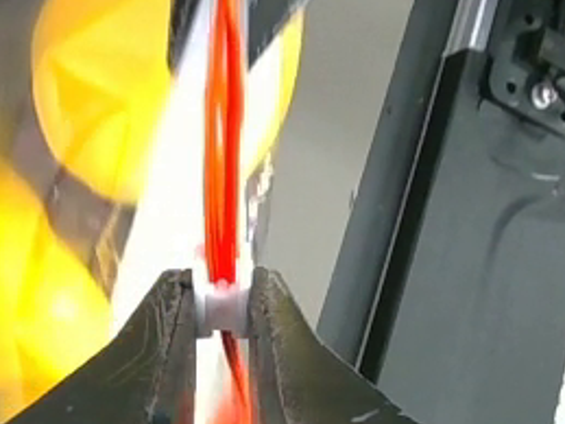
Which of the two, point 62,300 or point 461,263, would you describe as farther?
point 461,263

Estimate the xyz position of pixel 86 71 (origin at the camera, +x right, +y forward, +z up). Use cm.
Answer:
(-4.8, 20.6, 3.5)

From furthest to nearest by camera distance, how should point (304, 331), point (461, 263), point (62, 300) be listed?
point (461, 263)
point (62, 300)
point (304, 331)

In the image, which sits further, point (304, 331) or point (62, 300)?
point (62, 300)

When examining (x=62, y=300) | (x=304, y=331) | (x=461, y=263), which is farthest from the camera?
(x=461, y=263)

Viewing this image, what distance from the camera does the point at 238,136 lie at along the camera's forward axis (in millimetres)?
136

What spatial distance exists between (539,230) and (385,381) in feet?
0.41

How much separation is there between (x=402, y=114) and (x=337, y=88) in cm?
5.1

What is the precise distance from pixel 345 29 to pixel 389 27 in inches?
1.03

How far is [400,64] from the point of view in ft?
1.47

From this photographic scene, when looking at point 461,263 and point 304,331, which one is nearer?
point 304,331

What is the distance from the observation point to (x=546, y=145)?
0.47 meters

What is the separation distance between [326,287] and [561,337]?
0.15 meters

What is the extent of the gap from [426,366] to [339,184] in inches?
4.04

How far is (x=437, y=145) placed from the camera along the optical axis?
0.45 meters

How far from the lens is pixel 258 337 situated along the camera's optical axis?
116 millimetres

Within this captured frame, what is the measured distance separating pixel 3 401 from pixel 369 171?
0.24 metres

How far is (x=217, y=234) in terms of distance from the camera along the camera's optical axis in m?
0.14

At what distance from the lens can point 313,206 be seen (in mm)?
406

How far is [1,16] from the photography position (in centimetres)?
33.0

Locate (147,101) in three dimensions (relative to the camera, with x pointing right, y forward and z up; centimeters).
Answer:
(-3.4, 20.9, 2.7)

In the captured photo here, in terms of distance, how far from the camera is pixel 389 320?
42.8 cm

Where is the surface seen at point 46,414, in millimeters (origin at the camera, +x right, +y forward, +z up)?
(-24, 85, -20)
